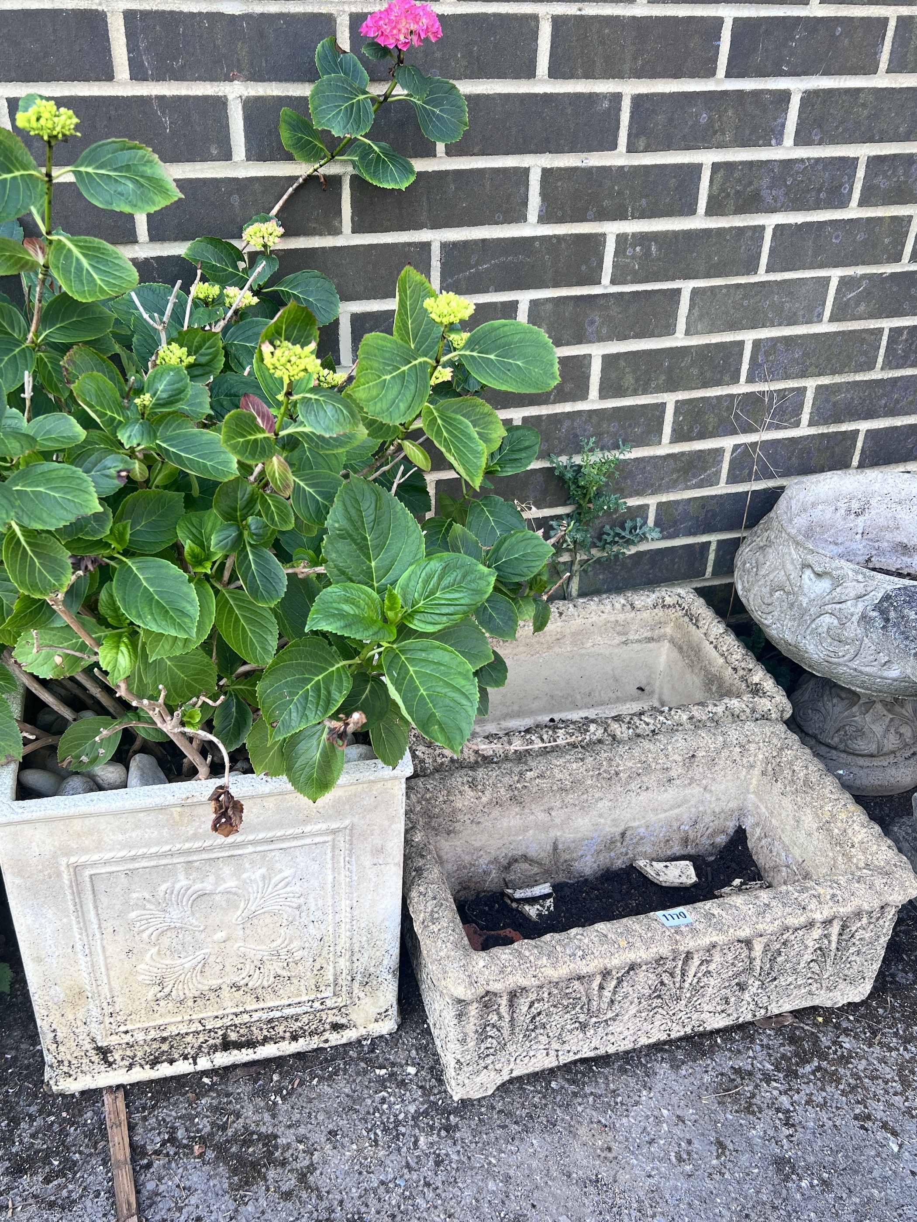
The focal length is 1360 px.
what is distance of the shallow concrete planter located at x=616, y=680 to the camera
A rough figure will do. In this image, the depth of the shallow concrete planter located at x=616, y=680 is roughly 182 centimetres.
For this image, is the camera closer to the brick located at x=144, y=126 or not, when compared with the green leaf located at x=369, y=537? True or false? false
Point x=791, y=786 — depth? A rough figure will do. The depth of point x=791, y=786 is 155 centimetres.
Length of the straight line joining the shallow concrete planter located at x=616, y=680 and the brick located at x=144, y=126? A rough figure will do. The estimated distance from the brick located at x=144, y=126 to the shallow concrete planter located at x=616, y=680 is 90 centimetres.
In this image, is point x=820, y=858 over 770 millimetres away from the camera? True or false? true
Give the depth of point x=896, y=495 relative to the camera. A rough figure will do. The range from the camera to point x=896, y=495 is 180 centimetres.
